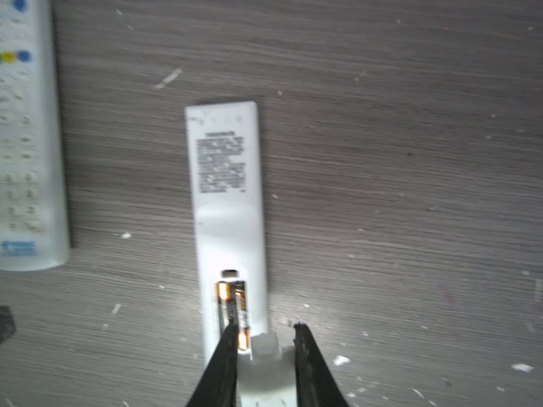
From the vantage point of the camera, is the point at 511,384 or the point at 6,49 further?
the point at 511,384

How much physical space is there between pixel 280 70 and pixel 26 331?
0.29 meters

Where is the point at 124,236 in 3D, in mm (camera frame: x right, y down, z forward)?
(-117, 25, 178)

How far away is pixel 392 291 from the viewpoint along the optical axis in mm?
176

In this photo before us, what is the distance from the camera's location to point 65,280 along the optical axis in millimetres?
181

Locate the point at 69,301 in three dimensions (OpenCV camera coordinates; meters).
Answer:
(-0.166, 0.076, 0.183)

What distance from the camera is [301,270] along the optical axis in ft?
0.58

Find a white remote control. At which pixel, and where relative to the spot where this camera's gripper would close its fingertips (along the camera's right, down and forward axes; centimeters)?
(227,197), offset (-2.8, -5.5, 6.3)

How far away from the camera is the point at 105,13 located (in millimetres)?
167

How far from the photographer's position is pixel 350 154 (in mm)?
170

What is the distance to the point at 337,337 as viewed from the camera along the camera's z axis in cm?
17.9

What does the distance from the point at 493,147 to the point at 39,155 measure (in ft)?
1.05

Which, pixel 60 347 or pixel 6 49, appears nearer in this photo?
pixel 6 49

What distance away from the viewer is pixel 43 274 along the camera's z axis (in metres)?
0.18

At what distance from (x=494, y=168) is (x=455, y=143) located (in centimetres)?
3.3

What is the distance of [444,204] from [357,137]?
3.12 inches

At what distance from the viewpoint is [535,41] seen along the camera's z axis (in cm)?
16.2

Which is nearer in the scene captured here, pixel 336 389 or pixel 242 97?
pixel 336 389
